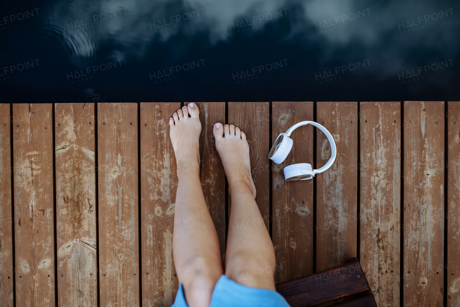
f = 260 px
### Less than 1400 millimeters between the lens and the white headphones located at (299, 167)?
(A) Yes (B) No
A

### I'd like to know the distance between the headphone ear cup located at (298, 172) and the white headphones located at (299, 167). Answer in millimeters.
11 millimeters

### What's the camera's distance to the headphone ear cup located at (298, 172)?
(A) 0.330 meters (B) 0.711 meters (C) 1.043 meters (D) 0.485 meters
B

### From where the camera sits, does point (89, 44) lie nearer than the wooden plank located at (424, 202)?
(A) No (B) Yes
A

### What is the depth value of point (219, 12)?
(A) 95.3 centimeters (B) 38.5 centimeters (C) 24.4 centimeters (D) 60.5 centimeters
A

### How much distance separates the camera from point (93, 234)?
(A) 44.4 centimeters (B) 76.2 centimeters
B

